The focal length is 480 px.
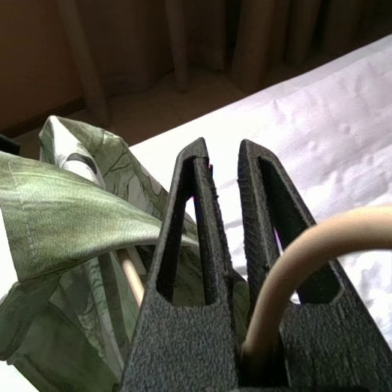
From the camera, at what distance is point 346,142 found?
79.7 centimetres

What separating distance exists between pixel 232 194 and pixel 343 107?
26.5cm

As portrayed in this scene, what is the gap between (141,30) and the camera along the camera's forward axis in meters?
1.77

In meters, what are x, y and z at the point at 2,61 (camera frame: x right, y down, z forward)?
(-0.630, -0.438, 1.524)

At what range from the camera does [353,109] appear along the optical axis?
32.72 inches

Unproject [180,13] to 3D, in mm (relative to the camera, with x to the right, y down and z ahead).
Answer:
(-56, -649, 1679)

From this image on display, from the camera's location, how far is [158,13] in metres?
1.74

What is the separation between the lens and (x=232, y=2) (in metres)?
1.73

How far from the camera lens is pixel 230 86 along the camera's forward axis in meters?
1.87

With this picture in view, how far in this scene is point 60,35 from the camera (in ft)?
5.20

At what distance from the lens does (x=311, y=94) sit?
2.802 ft

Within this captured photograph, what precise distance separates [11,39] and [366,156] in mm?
1199

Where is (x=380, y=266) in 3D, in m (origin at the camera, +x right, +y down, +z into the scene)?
(0.261, 0.100, 0.689)

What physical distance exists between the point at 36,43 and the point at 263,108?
3.369 feet

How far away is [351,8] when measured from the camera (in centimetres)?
162.1

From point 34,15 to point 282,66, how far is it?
0.89 metres

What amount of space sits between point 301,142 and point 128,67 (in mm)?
1202
